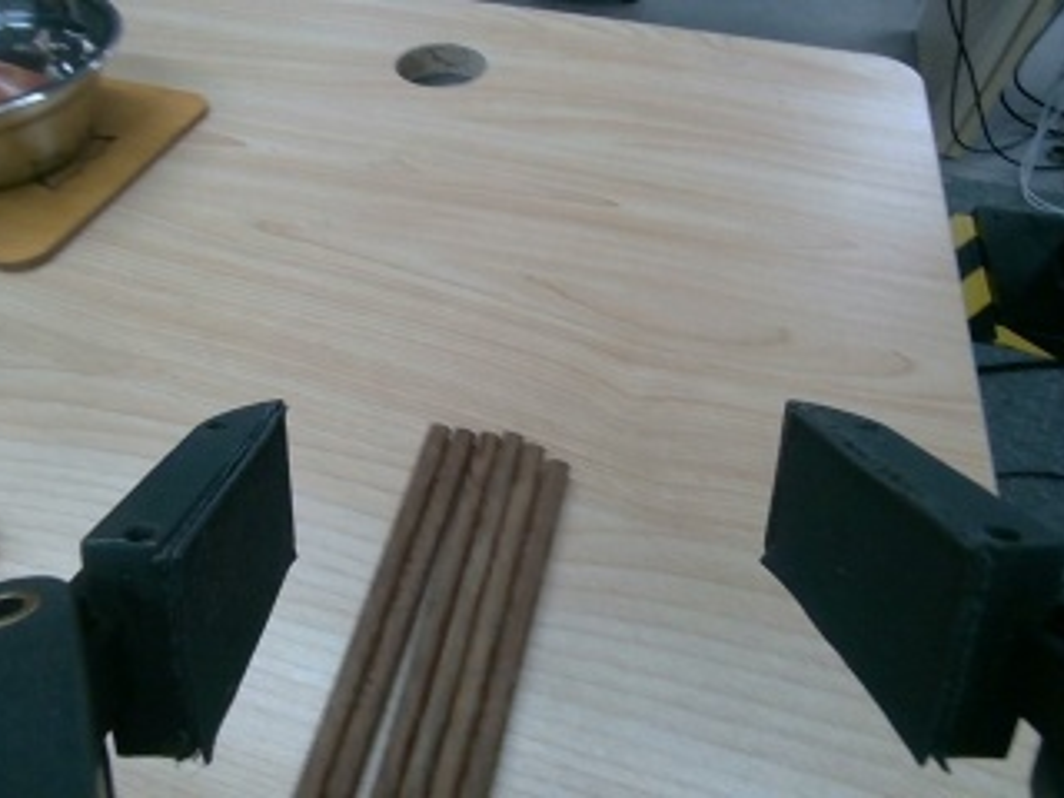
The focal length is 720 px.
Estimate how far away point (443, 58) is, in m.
0.398
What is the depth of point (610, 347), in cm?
25.8
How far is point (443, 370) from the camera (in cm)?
25.0
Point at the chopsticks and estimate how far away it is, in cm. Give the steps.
Pixel: (440, 613)
Edge pixels: (364, 602), (522, 654)
Size in pixels = sqrt((522 - 364)^2 + (654 - 602)^2) = 166 px
True size: about 4.3 cm
Distance = focal length * true size / size in pixels = 720 * 4.3 / 166 = 18.7 cm
